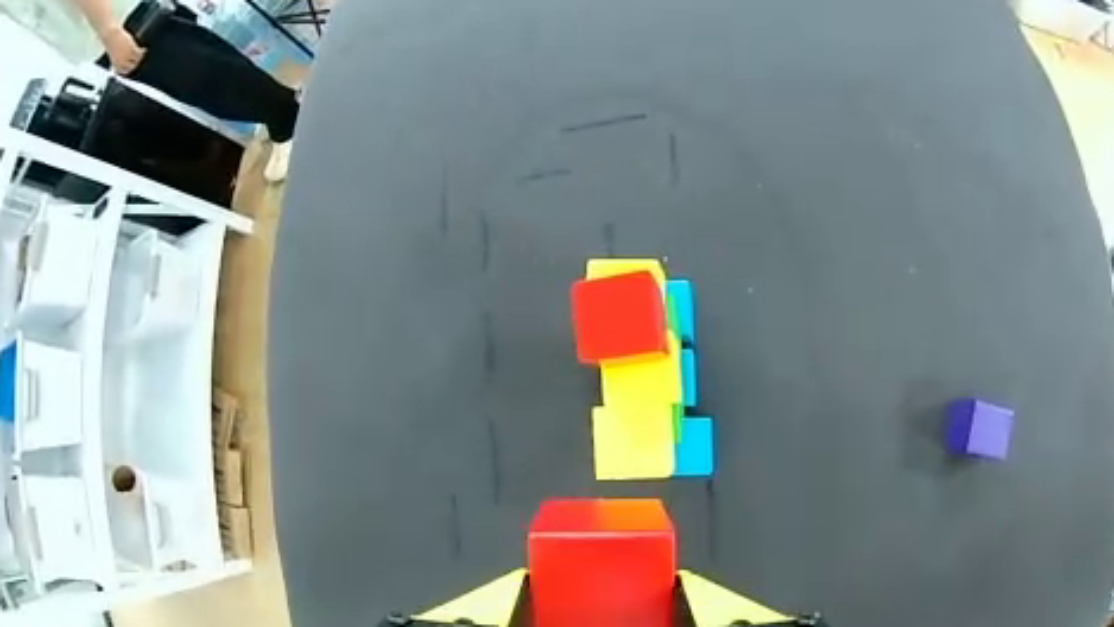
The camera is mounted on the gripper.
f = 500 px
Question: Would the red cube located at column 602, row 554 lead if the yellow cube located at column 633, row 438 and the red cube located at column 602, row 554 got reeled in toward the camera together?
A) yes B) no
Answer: A) yes

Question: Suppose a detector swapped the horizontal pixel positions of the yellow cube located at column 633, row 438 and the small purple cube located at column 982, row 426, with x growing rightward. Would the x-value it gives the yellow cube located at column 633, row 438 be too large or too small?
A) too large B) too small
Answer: A) too large

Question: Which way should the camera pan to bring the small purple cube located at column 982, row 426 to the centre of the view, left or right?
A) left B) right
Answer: B) right

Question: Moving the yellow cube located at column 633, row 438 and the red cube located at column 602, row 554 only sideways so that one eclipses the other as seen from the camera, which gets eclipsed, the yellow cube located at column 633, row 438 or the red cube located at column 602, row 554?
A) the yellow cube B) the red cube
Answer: A) the yellow cube

